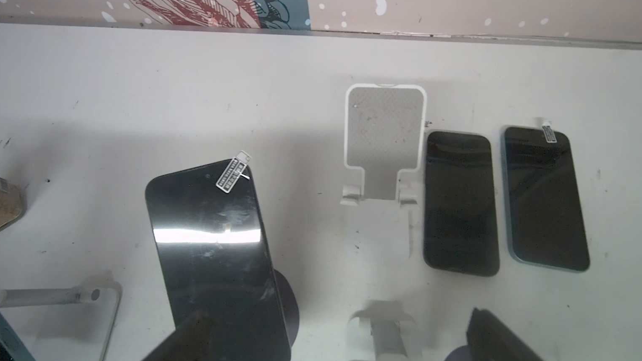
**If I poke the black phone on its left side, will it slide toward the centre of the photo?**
Yes.

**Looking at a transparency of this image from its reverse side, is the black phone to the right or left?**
Right.

